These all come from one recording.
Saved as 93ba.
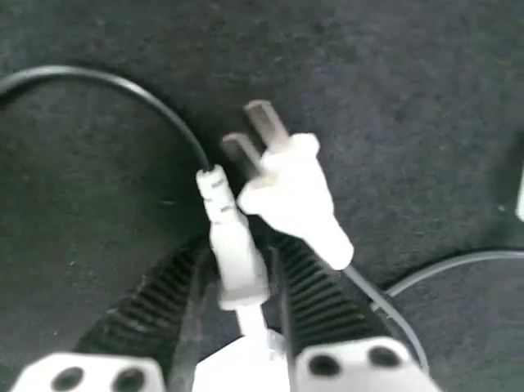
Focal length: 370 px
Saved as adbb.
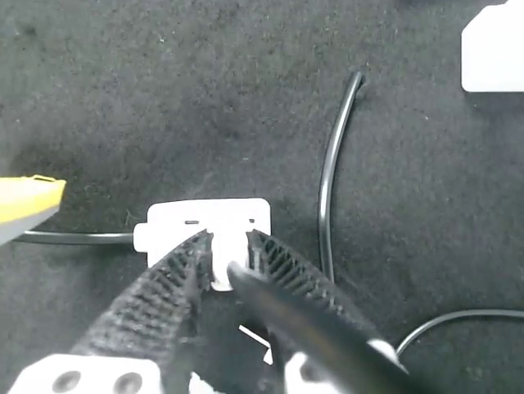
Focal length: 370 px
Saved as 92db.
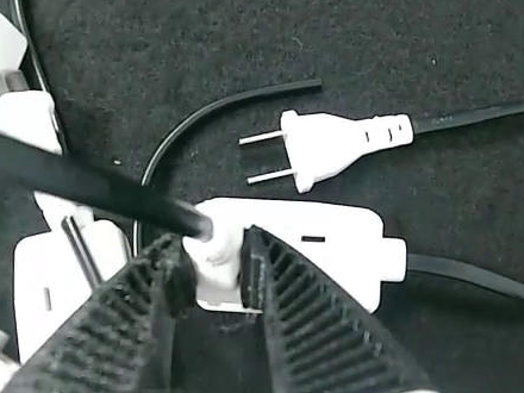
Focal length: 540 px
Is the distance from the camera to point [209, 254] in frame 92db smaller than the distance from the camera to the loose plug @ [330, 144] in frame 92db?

yes

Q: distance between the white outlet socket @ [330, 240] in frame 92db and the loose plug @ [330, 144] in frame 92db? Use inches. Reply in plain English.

The distance from the white outlet socket @ [330, 240] in frame 92db to the loose plug @ [330, 144] in frame 92db is 1.4 inches.

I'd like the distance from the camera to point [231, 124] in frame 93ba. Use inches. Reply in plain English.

Point [231, 124] in frame 93ba is at a depth of 4.3 inches.

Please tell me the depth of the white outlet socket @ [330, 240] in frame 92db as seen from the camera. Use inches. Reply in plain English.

The white outlet socket @ [330, 240] in frame 92db is at a depth of 5.3 inches.

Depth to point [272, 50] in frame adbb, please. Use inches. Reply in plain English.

By my estimate, point [272, 50] in frame adbb is 6.6 inches from the camera.

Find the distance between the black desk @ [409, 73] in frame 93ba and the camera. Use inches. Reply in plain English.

The black desk @ [409, 73] in frame 93ba has a depth from the camera of 4.0 inches.

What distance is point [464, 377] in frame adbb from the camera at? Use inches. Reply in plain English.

Measured from the camera, point [464, 377] in frame adbb is 6.1 inches away.

